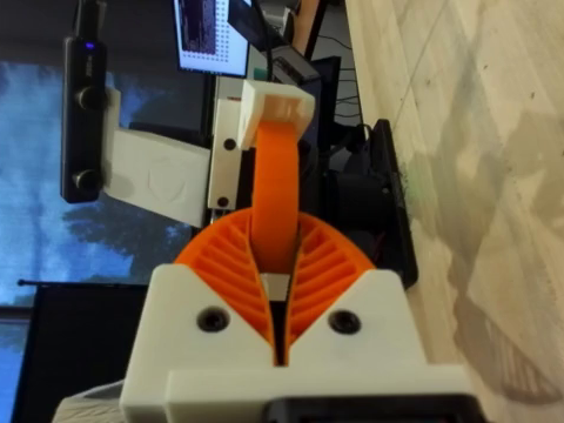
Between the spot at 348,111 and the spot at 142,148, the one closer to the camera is the spot at 142,148.
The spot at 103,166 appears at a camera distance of 261 mm.
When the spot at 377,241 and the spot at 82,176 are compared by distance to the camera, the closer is the spot at 82,176.
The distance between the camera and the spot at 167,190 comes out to 276 mm.
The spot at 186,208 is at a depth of 279 mm.
